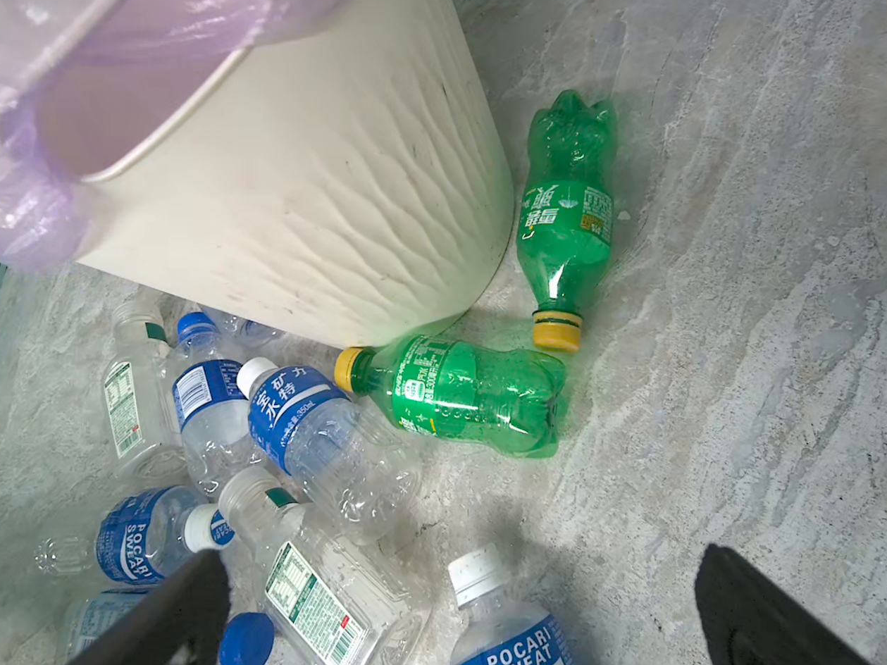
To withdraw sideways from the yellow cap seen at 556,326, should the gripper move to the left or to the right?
Left.
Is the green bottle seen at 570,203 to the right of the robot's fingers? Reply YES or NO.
YES.
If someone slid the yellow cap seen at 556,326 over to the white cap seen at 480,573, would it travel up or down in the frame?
Down.
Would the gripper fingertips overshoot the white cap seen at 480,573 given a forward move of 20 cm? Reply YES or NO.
YES.
